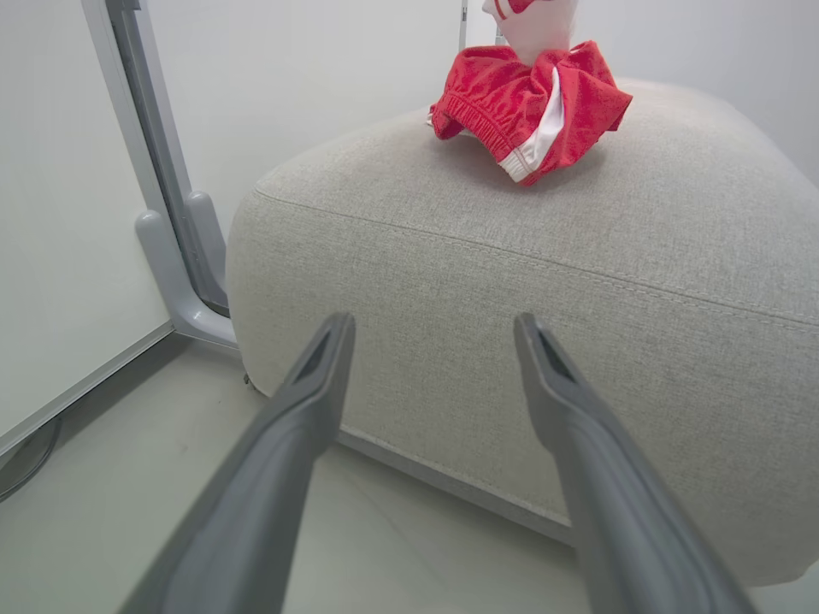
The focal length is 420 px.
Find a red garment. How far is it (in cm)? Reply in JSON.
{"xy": [537, 109], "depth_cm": 29.0}
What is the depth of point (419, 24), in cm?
105.8
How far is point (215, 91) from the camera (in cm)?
59.0
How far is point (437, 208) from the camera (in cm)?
31.5
